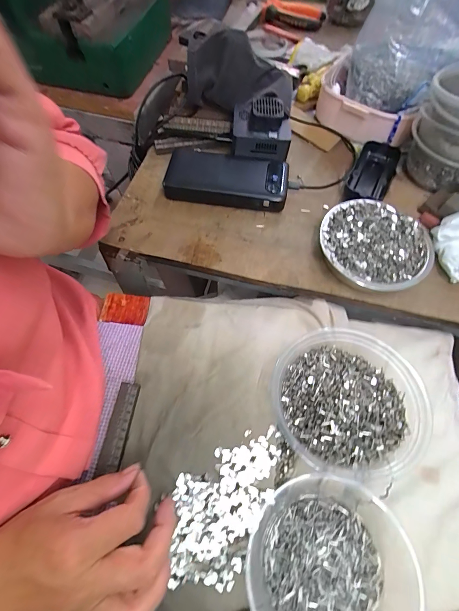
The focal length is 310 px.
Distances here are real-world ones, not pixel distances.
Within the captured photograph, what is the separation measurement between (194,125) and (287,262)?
10.45 inches

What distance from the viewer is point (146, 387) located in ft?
1.053

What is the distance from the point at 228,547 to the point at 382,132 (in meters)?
0.504

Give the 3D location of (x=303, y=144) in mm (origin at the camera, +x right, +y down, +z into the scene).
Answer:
(109, -238, 462)

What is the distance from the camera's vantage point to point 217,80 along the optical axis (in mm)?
445

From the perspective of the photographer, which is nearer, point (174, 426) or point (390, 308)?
point (174, 426)

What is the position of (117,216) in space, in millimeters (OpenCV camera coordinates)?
(-141, -112, 392)

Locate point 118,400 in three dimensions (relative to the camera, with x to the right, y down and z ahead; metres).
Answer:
(-0.109, 0.093, 0.308)

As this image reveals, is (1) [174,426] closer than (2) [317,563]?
No

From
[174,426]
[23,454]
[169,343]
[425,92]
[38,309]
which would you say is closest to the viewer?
[38,309]

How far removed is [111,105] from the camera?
0.556 metres

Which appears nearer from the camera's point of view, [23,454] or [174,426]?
[23,454]

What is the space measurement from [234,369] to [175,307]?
10.2 centimetres

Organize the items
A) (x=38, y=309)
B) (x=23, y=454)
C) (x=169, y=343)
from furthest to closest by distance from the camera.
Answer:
(x=169, y=343)
(x=23, y=454)
(x=38, y=309)

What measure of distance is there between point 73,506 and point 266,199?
0.353 meters

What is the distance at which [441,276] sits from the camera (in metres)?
0.366

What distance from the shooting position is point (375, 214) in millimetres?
365

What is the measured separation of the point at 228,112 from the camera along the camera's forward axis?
1.503ft

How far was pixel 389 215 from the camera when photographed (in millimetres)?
361

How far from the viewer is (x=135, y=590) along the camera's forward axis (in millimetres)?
202

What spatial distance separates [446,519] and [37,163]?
40.3 centimetres

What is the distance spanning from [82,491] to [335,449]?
209mm

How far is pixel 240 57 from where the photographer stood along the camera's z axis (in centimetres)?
43.1
